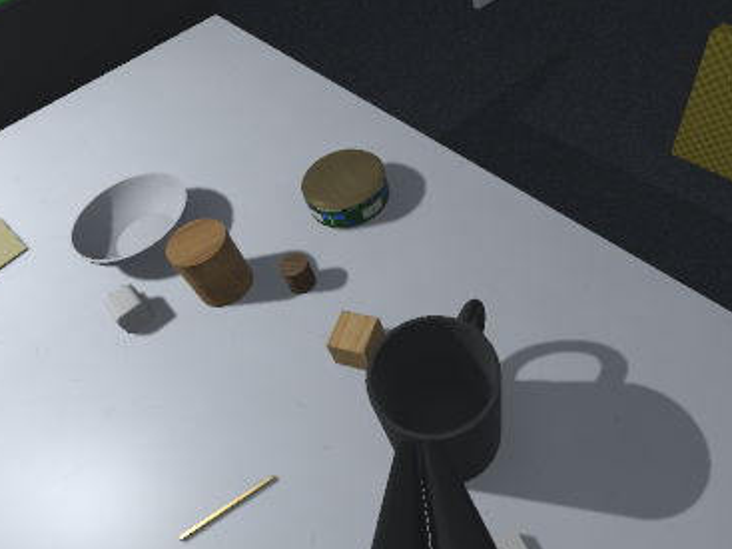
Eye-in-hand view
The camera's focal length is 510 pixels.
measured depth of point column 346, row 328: 401 mm.
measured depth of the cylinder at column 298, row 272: 452 mm.
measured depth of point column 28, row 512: 401 mm.
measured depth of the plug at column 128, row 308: 470 mm.
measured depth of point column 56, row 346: 498 mm.
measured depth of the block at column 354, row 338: 394 mm.
